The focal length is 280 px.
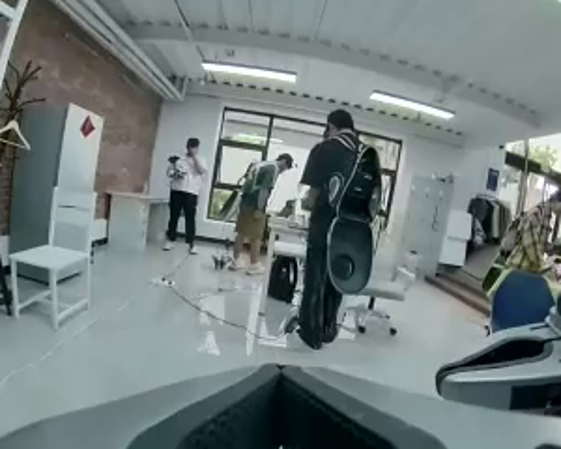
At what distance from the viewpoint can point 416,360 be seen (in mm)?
1935

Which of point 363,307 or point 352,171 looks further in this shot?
point 363,307

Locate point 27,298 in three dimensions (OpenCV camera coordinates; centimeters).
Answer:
(-194.0, 56.0, 168.1)

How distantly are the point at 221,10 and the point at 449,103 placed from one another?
347.3 cm

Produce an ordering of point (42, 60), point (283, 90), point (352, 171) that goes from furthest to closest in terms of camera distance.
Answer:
point (283, 90), point (42, 60), point (352, 171)

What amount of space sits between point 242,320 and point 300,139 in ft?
12.063

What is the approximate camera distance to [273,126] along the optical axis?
4928 millimetres

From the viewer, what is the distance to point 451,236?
4.860 m

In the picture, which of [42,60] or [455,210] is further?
[455,210]

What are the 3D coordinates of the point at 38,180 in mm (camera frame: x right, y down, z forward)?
(-1993, -374, 1886)

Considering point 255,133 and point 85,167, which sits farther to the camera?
point 255,133

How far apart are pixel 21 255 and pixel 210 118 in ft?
13.357

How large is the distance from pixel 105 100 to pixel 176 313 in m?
2.921

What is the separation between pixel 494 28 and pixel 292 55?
211.7 centimetres

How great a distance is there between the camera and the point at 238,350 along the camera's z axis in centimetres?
174.6

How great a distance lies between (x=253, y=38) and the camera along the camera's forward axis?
2938 mm

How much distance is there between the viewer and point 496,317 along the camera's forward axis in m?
1.637

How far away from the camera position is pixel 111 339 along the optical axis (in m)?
1.528

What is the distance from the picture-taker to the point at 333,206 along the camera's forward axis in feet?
5.632

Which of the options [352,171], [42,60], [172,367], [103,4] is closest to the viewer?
[172,367]

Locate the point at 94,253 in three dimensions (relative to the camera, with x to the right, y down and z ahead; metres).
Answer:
(-2.340, 0.358, 3.152)

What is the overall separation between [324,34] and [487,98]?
2.322 m

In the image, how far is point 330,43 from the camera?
2.982 meters
